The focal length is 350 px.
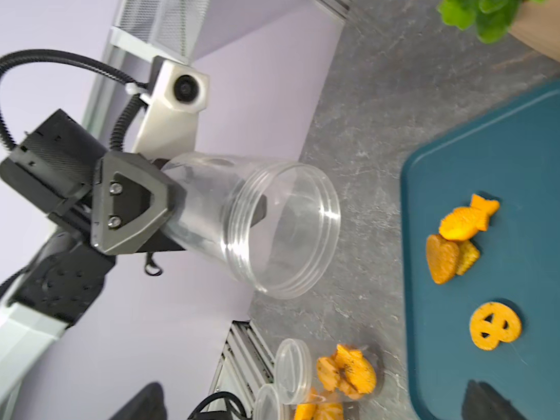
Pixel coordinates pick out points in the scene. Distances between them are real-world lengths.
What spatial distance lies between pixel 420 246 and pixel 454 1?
0.25 m

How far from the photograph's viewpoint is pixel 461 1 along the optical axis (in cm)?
26.5

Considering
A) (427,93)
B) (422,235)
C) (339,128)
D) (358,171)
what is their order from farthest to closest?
(339,128) → (358,171) → (427,93) → (422,235)

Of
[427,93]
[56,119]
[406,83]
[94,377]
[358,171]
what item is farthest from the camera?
[94,377]

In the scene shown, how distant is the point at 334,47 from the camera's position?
74.5 cm

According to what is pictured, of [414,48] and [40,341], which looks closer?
[40,341]

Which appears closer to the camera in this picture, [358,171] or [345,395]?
[345,395]

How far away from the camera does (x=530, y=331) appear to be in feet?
0.94

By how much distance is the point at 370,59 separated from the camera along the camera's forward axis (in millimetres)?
606

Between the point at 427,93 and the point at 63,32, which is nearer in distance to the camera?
the point at 427,93

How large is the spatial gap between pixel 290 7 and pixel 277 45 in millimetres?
75

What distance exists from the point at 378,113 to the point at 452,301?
309 millimetres

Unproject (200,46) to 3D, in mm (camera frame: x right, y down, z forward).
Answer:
(-144, -283, 660)

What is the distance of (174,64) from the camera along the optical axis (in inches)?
9.99

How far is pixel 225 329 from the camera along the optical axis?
0.82 m

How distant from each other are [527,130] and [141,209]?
1.193ft

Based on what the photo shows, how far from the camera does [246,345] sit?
75.5 cm

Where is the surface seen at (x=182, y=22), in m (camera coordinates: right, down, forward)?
(-0.138, -0.255, 0.518)

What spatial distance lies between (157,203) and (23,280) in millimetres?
175

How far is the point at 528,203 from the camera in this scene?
0.32 metres

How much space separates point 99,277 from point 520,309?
1.237 feet

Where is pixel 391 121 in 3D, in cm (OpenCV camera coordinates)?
(17.5, -12.8, 52.0)

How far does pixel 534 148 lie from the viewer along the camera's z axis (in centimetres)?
32.0
